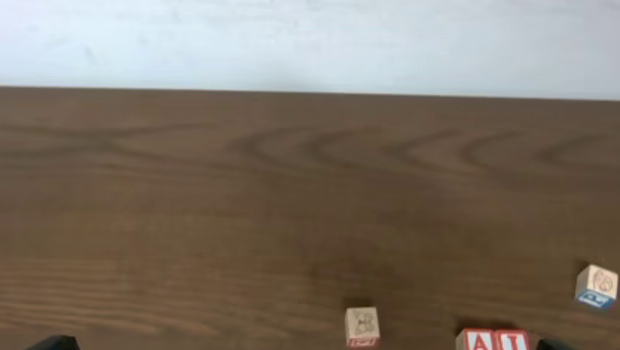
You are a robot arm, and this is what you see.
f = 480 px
farther item, pixel <341, 283> vs pixel <280, 39>: pixel <280, 39>
est. distance pixel <119, 158> to pixel <277, 310>: 29 cm
deeper object, pixel <119, 158> vs pixel <277, 310>: pixel <119, 158>
